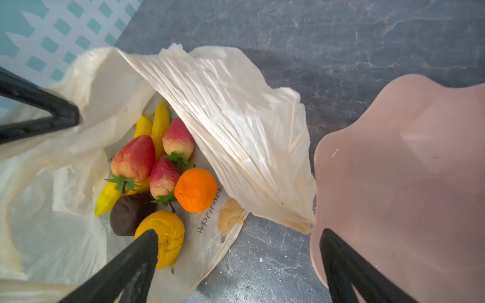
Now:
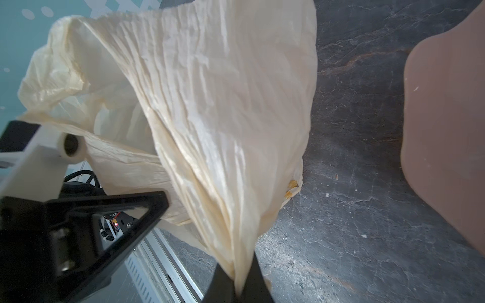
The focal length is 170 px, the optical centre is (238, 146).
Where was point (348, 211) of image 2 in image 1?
[279, 278]
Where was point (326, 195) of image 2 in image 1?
[260, 260]
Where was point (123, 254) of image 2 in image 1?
moved
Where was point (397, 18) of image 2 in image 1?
[319, 99]
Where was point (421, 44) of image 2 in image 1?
[325, 139]
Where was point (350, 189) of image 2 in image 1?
[281, 254]
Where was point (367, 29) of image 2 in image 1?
hidden
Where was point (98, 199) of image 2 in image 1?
moved
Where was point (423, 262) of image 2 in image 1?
out of view
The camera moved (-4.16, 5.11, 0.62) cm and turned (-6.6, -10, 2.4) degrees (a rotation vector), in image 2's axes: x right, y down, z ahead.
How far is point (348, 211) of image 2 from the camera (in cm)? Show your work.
Match in image 1: (279, 278)
Lens distortion: small, but non-square pixels can throw off triangulation
Estimated depth ≈ 20.6 cm
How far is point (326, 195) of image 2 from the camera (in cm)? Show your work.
Match in image 1: (260, 260)
Lens distortion: small, but non-square pixels can throw off triangulation
Estimated depth ≈ 22.1 cm
